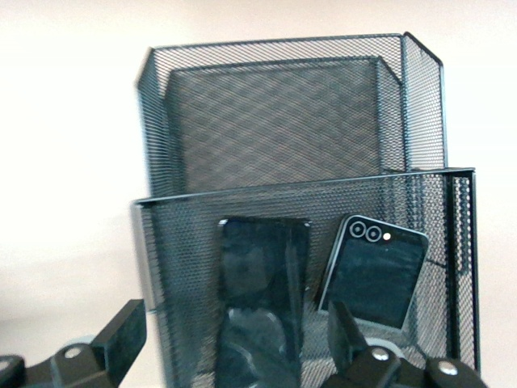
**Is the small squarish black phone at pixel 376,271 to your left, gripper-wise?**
No

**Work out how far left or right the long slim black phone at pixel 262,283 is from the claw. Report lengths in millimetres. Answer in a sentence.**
The left/right gap between the gripper fingers and the long slim black phone at pixel 262,283 measures 13 millimetres right.

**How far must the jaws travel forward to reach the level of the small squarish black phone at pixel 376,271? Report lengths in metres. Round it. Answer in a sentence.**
Only counting the approach direction, the small squarish black phone at pixel 376,271 is forward of the fingertip plane by 0.08 metres.

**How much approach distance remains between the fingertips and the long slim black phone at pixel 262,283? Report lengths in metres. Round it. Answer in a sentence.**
The fingertips would draw even with the long slim black phone at pixel 262,283 after a forward move of 0.08 metres.

